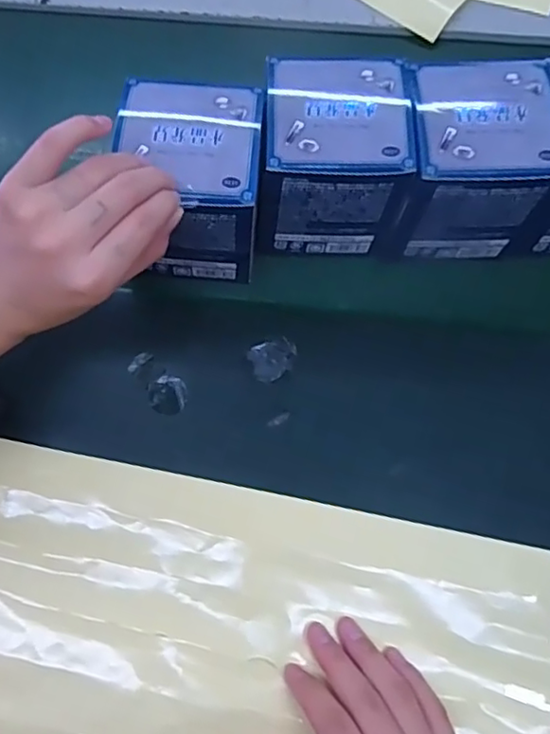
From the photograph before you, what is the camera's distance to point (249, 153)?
325 mm

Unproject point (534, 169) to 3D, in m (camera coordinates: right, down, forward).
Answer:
(0.137, -0.106, 0.336)

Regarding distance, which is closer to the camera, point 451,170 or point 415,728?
point 415,728

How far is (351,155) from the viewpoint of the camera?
1.081 ft

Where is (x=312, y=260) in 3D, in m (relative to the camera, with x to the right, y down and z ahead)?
(0.024, -0.072, 0.410)

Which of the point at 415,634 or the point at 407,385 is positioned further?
the point at 407,385

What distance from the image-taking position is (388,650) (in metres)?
0.328

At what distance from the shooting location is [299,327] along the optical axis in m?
0.387

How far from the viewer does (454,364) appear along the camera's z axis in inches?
15.27

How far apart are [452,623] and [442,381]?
0.136 meters

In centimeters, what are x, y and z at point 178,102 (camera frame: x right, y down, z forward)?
(-5.4, -14.7, 33.0)

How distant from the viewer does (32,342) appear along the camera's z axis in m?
0.362

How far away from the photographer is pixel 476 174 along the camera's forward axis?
1.096 feet

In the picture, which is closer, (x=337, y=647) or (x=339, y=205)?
(x=337, y=647)

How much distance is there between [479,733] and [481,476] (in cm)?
12.9

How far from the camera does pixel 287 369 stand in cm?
37.7

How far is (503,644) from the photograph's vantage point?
13.22 inches

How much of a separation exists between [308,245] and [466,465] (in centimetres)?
16.7

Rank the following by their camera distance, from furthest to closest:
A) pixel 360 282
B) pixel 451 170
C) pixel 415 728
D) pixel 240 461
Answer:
1. pixel 360 282
2. pixel 240 461
3. pixel 451 170
4. pixel 415 728

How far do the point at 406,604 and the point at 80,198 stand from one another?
0.881ft

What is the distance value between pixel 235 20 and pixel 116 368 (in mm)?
303

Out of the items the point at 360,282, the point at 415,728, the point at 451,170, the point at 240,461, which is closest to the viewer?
the point at 415,728

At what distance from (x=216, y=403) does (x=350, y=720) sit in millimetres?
177
